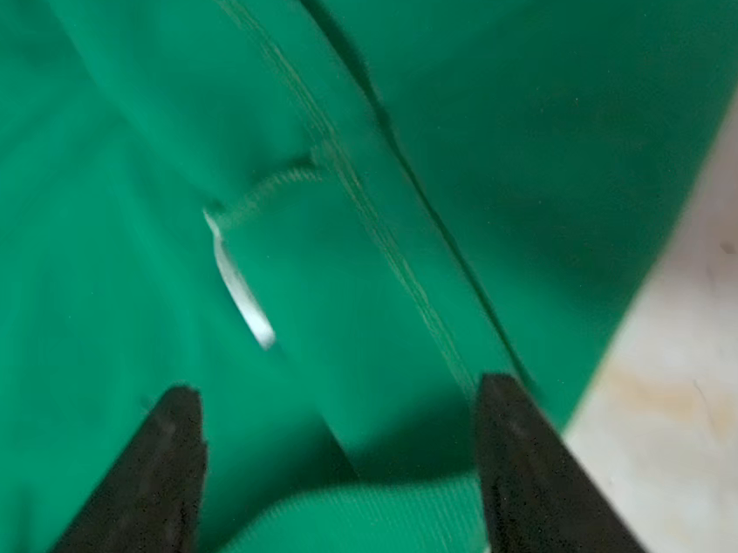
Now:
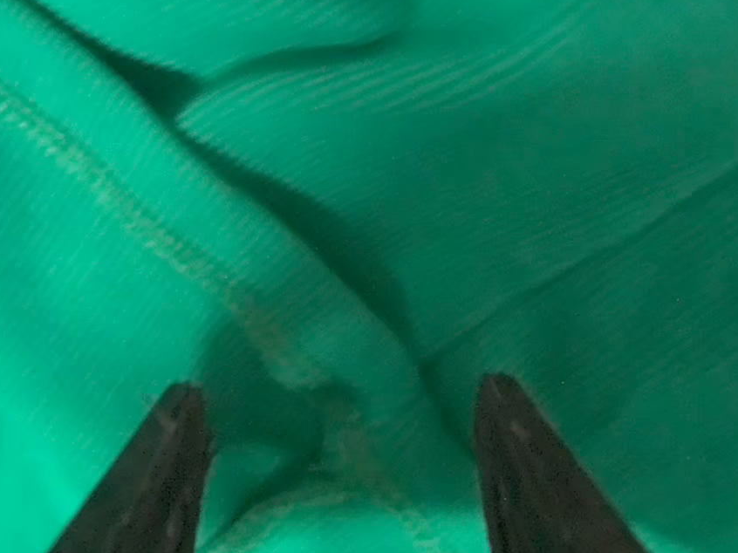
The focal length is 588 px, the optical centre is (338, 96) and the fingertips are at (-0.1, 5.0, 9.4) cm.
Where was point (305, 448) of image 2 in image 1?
[302, 148]
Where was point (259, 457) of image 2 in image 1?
[272, 148]
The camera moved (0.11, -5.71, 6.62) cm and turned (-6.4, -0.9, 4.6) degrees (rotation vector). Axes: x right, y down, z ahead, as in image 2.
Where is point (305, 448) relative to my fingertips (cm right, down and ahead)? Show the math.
Same point in image 1: (302, 148)
Lens distortion: small
Corrected for the turn = (302, 148) rotated by (6.4, 0.9, -4.6) degrees = (313, 85)
Shift in y = 85 − 448 = -363 px
Pixels from centre = 85 − 96 = -11 px
Depth = (focal length × move down − pixels from centre × move ahead) / shift = (588 × (-5.71) − (-11) × 6.62) / (-363) = (-3357.48 − (-72.82)) / (-363) = -3284.66 / (-363) = 9.0 cm
Right of the camera ≈ -0.5 cm
Down from the camera ≈ 5.1 cm
Offset = (right, down, depth) − fingertips = (-0.5, 5.1, 9.0) − (-0.1, 5.0, 9.4) = (-0.4, 0.1, -0.4) cm
Between the fingers? yes
